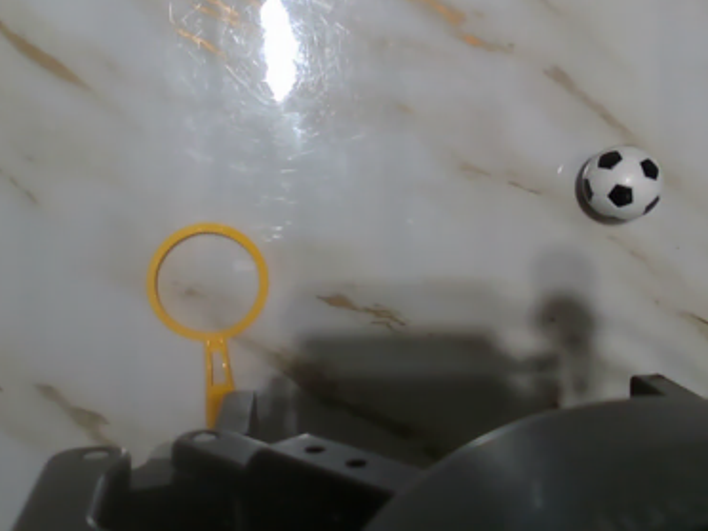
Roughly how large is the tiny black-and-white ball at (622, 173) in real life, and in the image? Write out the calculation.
True span ≈ 3.4 cm
Opposite edges: (622, 147), (622, 219)
Span in pixels = 219 - 147 = 72 px
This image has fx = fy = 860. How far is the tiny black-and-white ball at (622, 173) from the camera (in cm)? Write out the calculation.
Depth = focal length * true span / span in pixels = 860 * 3.4 / 72 = 40.6 cm
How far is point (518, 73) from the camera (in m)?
0.426
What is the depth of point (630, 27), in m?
0.425
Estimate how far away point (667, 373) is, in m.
0.430
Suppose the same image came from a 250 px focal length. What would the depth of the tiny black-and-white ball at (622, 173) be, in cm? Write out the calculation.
Depth = focal length * true span / span in pixels = 250 * 3.4 / 72 = 11.8 cm
